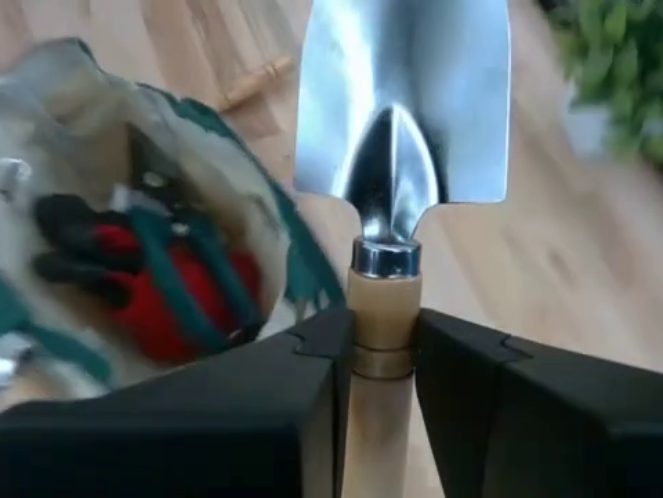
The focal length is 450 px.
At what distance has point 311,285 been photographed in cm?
20.2

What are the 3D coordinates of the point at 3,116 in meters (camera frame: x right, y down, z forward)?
(-0.165, -0.066, 0.228)

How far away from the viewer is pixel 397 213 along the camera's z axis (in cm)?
9.7

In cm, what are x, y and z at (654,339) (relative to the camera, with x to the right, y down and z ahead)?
(25.5, 7.2, 34.6)

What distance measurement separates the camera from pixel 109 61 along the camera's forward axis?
408mm

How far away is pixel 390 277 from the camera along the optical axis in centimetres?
9.4

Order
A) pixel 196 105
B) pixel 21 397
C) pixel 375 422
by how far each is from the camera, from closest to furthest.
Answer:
1. pixel 375 422
2. pixel 196 105
3. pixel 21 397

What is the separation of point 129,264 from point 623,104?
1.103 feet

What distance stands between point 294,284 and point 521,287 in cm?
22.9

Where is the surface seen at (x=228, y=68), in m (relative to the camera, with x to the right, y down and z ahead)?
(-0.095, -0.166, 0.416)

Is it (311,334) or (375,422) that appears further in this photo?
(375,422)

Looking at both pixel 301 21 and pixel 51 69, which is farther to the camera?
pixel 301 21

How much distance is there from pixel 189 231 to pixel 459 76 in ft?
0.691

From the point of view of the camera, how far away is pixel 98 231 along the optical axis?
0.243 metres

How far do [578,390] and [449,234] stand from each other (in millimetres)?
330

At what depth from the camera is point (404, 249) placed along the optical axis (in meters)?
0.094

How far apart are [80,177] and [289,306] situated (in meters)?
0.160

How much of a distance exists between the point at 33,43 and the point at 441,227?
15.71 inches

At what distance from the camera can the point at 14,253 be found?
21.9cm

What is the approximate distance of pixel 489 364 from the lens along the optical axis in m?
0.061

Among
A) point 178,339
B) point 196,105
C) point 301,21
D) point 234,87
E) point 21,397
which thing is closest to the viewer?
point 196,105

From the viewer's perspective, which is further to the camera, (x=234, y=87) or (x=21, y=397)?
(x=234, y=87)

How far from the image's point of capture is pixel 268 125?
39.5 cm
